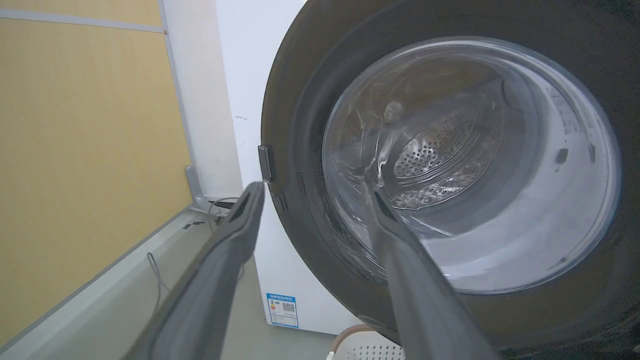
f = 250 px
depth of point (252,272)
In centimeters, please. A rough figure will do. 79 cm
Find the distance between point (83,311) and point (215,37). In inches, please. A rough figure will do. 38 in
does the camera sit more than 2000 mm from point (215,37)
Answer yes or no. No
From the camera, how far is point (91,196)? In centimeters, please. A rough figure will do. 68 cm
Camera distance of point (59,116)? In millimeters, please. 584 mm
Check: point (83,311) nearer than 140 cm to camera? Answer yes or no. Yes
